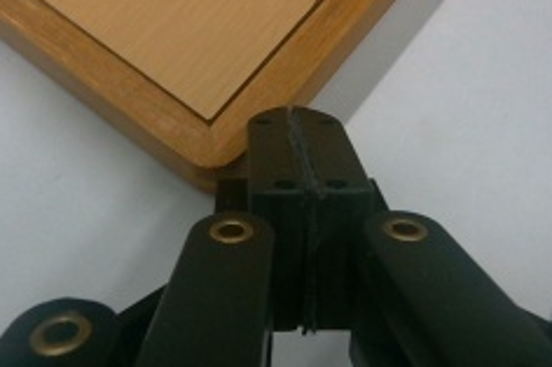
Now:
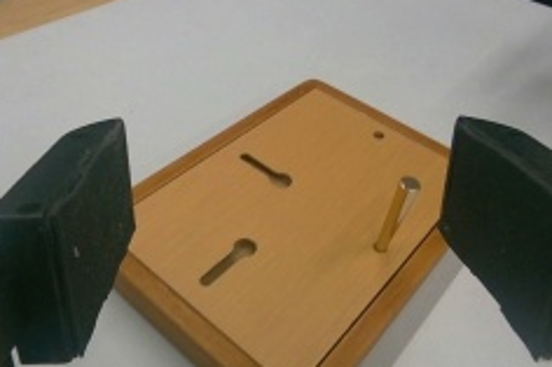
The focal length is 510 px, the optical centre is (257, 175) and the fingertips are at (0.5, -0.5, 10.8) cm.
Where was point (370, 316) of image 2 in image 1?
out of view
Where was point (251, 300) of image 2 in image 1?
out of view
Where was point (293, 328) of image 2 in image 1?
[212, 18]
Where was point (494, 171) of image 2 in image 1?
out of view
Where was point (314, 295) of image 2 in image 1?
out of view
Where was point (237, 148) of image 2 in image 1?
out of view
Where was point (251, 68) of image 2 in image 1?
out of view
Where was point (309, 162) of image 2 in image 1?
out of view
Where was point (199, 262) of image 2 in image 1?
out of view
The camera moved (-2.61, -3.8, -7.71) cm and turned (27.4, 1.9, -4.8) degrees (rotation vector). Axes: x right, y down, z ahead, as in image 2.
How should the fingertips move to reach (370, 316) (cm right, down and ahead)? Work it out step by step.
Same point in image 1: out of view, so can't triangulate
Depth by eye ≈ 19.7 cm
Right of the camera = (x - centre x) · depth / focal length = (370 - 257) · 19.7 / 510 = 4.4 cm
Down from the camera = (y - centre y) · depth / focal length = (316 - 175) · 19.7 / 510 = 5.4 cm
From the fingertips = (right, down, depth) - fingertips = (4.4, 5.4, 19.7) - (0.5, -0.5, 10.8) = (3.9, 5.9, 8.9) cm
Is that point where the fingertips would close? no
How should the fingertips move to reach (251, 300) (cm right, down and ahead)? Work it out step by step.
Same point in image 1: out of view, so can't triangulate
Depth by eye ≈ 19.7 cm
Right of the camera = (x - centre x) · depth / focal length = (251 - 257) · 19.7 / 510 = -0.2 cm
Down from the camera = (y - centre y) · depth / focal length = (300 - 175) · 19.7 / 510 = 4.8 cm
From the fingertips = (right, down, depth) - fingertips = (-0.2, 4.8, 19.7) - (0.5, -0.5, 10.8) = (-0.7, 5.3, 8.9) cm
Is that point where the fingertips would close? no
